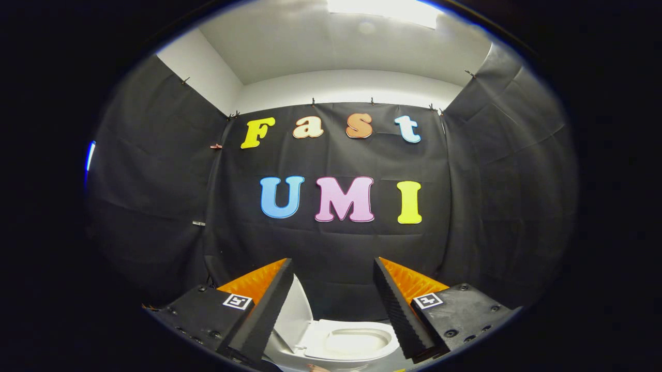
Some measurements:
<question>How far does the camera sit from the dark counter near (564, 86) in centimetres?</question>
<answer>I'd need a view that shows the dark counter, and this one doesn't.</answer>
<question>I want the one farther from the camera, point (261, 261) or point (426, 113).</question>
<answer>Between point (426, 113) and point (261, 261), the one that lies farther from the camera is point (426, 113).</answer>
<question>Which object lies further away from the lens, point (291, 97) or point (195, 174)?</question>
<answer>Between point (195, 174) and point (291, 97), the one that lies farther from the camera is point (291, 97).</answer>
